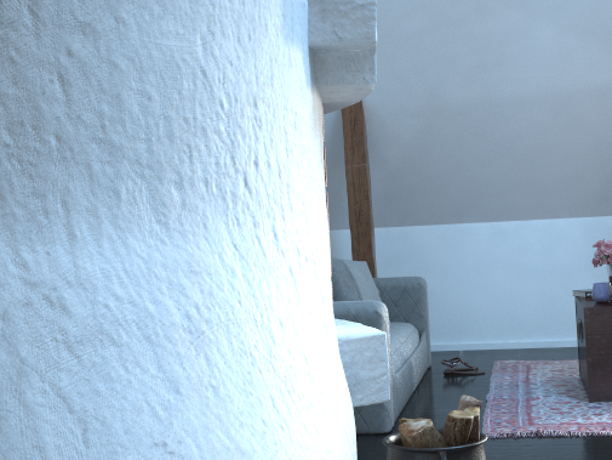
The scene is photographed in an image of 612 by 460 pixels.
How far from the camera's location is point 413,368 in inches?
245

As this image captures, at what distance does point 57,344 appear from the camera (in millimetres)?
1922

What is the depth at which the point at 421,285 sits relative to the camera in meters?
7.16

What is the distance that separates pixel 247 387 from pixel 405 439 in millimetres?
1228

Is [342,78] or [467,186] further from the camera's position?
[467,186]

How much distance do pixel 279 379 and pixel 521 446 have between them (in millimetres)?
2585

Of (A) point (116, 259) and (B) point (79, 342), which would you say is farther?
(A) point (116, 259)

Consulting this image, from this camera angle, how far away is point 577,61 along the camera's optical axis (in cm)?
706

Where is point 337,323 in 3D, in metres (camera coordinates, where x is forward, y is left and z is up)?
(3.54, -0.10, -0.31)

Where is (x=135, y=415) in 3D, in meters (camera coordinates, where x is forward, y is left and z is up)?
(1.91, 0.30, -0.32)

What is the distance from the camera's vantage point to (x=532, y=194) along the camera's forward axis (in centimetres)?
784

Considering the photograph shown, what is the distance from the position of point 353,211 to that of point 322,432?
526cm

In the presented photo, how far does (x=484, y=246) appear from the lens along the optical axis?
8.08m

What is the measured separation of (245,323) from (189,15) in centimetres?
67

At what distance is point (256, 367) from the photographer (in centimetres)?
224

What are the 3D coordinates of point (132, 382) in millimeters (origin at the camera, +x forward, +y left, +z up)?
(1960, 312, -274)

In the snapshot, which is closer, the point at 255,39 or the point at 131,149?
the point at 131,149

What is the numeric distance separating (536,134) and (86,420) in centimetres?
605

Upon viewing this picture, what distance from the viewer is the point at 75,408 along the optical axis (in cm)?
186

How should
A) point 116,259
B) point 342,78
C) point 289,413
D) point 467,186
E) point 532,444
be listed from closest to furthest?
point 116,259 → point 289,413 → point 342,78 → point 532,444 → point 467,186

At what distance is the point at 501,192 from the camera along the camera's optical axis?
7.87m

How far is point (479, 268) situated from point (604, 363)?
8.44 ft

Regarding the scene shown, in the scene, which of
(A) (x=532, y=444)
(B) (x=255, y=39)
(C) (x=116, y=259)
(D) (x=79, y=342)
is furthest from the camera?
(A) (x=532, y=444)
